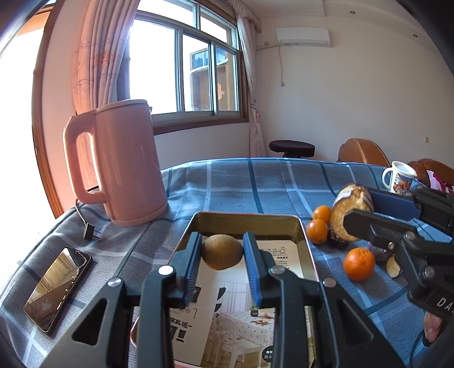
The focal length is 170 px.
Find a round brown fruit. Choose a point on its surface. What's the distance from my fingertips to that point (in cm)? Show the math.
Where the fingertips would meet: pixel (221, 238), depth ≈ 13.1 cm
Round brown fruit: pixel (223, 251), depth ≈ 10.6 cm
Ahead = object depth − fingertip depth = 10.6 − 13.1 = -2.5 cm
Right of the fingertips ≈ 0.1 cm
Down from the fingertips ≈ 0.2 cm
Straight-line distance = √(ahead² + right² + down²) = √((-2.5)² + 0.1² + 0.2²) = 2.5 cm
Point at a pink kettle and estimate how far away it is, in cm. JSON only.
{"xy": [119, 164], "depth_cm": 26.0}
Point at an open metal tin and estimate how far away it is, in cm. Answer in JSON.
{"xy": [301, 226], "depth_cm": 20.4}
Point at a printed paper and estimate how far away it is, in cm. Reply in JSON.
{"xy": [241, 311], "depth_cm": 14.9}
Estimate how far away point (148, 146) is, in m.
0.298
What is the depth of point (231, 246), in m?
0.109
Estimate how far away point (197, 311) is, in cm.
14.9
